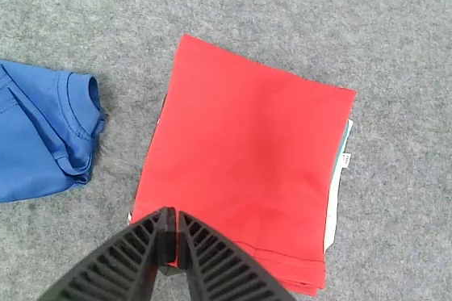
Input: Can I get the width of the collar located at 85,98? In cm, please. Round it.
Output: 3 cm
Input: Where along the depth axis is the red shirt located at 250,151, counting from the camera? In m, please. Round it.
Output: 0.28 m
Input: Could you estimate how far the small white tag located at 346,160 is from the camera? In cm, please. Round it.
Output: 35 cm
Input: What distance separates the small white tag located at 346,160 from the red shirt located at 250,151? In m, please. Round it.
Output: 0.12 m
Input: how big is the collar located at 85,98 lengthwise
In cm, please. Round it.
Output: 5 cm
